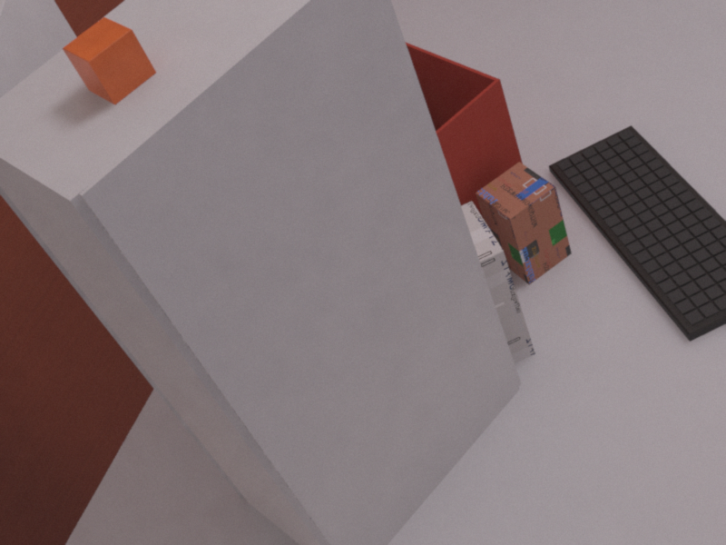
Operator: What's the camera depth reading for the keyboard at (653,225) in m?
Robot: The camera is 1.26 metres from the keyboard at (653,225).
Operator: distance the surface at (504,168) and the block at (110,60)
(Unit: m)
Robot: I get 0.69 metres.
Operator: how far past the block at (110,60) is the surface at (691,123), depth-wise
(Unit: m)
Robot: Around 0.67 metres, I think.
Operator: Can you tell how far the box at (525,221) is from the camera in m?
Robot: Roughly 1.21 metres from the viewpoint.
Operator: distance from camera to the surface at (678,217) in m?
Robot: Around 1.25 metres.
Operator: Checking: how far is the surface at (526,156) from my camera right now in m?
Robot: Roughly 1.44 metres.
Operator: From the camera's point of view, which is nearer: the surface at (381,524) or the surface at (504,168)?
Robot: The surface at (381,524) sits closer.
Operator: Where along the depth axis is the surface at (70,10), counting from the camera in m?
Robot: Roughly 1.53 metres from the viewpoint.
